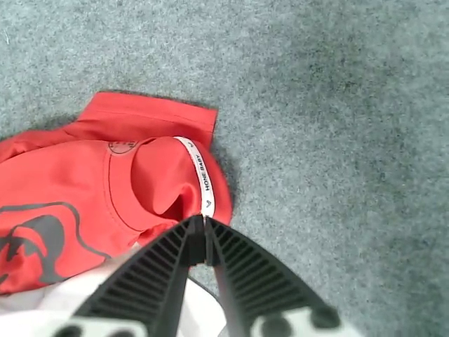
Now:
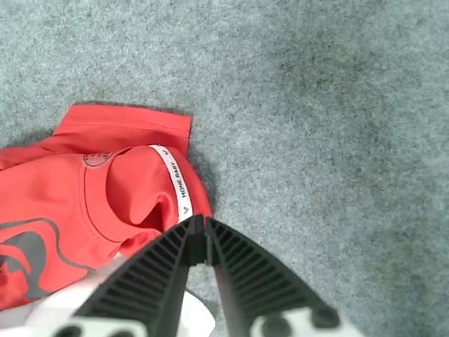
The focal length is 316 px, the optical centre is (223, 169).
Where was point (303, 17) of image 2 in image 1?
[335, 19]
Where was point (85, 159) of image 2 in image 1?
[111, 146]
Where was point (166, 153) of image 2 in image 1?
[191, 145]
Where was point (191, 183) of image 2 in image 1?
[215, 177]
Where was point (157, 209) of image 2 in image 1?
[179, 201]
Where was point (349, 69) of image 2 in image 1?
[378, 73]
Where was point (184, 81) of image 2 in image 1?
[212, 75]
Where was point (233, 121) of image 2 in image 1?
[258, 118]
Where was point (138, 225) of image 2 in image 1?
[161, 214]
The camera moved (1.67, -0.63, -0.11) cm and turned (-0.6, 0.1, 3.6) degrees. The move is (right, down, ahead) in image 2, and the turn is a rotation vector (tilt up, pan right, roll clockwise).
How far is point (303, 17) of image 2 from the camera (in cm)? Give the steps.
Match in image 1: (335, 19)
Lens distortion: small
Corrected for the turn = (335, 19) rotated by (0.6, -0.1, -3.6) degrees = (325, 8)
Disparity in x = 325 - 303 = 22 px
Pixels from centre = 325 - 223 = 102 px
Depth = (focal length * move right - pixels from centre * move ahead) / disparity = (316 * 1.67 - 102 * (-0.11)) / 22 = (527.72 - (-11.22)) / 22 = 538.94 / 22 = 24.5 cm
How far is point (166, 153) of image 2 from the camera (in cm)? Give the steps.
Match in image 1: (191, 145)
Lens distortion: small
Corrected for the turn = (191, 145) rotated by (0.6, -0.1, -3.6) degrees = (189, 144)
Disparity in x = 189 - 166 = 23 px
Pixels from centre = 189 - 223 = -34 px
Depth = (focal length * move right - pixels from centre * move ahead) / disparity = (316 * 1.67 - (-34) * (-0.11)) / 23 = (527.72 - 3.74) / 23 = 523.98 / 23 = 22.8 cm
